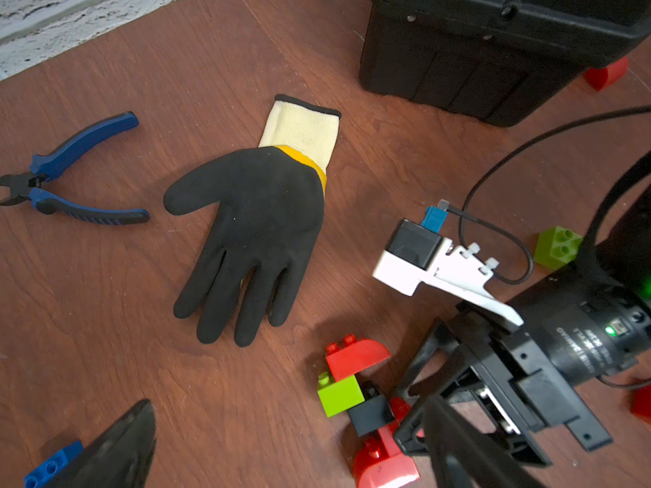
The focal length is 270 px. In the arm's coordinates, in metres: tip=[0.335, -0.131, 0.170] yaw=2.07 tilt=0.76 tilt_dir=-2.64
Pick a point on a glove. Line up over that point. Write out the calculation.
Glove: at (266, 184)
Spot straight below the gripper: (291, 364)
Gap right in the picture: about -0.025 m
Gap up in the picture: about 0.158 m
Picture right, in the arm's axes = (cos(yaw), sin(yaw)) = (cos(2.07), sin(2.07)) = (-0.479, 0.878)
Picture up, in the arm's axes = (-sin(yaw), cos(yaw)) = (-0.878, -0.479)
Move = gap right * picture right + gap up * picture up = -0.025 * (-0.479, 0.878) + 0.158 * (-0.878, -0.479) = (-0.127, -0.098) m
Target = tip + move = (0.335, -0.131) + (-0.127, -0.098) = (0.208, -0.229) m
Length of the move = sqrt((-0.127)^2 + (-0.098)^2) = 0.160 m
Lined up already (within 0.02 m)? 0.160 >= 0.02, so no
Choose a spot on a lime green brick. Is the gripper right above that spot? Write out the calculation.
Lime green brick: at (339, 393)
Spot straight below the gripper: (291, 364)
Gap right in the picture: about 0.037 m
Gap up in the picture: about -0.018 m
Picture right, in the arm's axes = (cos(yaw), sin(yaw)) = (cos(2.07), sin(2.07)) = (-0.479, 0.878)
Picture up, in the arm's axes = (-sin(yaw), cos(yaw)) = (-0.878, -0.479)
Move = gap right * picture right + gap up * picture up = 0.037 * (-0.479, 0.878) + (-0.018) * (-0.878, -0.479) = (-0.002, 0.041) m
Target = tip + move = (0.335, -0.131) + (-0.002, 0.041) = (0.333, -0.090) m
Length of the move = sqrt((-0.002)^2 + 0.041^2) = 0.041 m
Lined up (within 0.02 m)? 0.041 >= 0.02, so no
